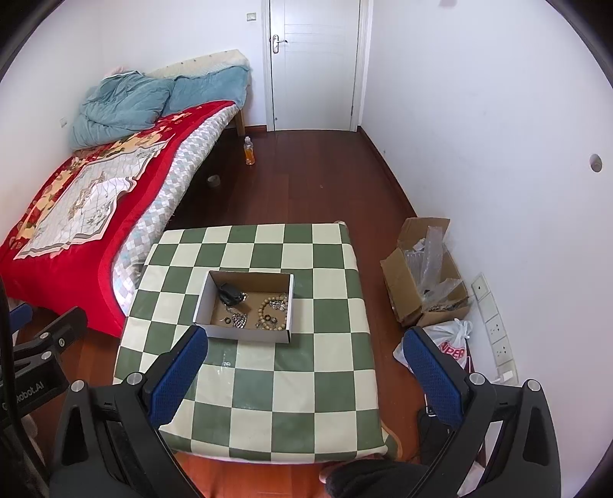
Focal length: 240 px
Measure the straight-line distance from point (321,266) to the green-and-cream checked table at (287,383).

0.281 meters.

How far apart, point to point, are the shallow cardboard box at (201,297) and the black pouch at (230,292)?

0.060 meters.

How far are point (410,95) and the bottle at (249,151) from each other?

1.221 meters.

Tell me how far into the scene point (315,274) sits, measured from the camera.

0.551 meters.

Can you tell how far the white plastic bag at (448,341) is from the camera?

0.653 meters.

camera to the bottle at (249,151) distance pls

1.640 meters.

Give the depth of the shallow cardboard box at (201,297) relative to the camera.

0.426 meters.

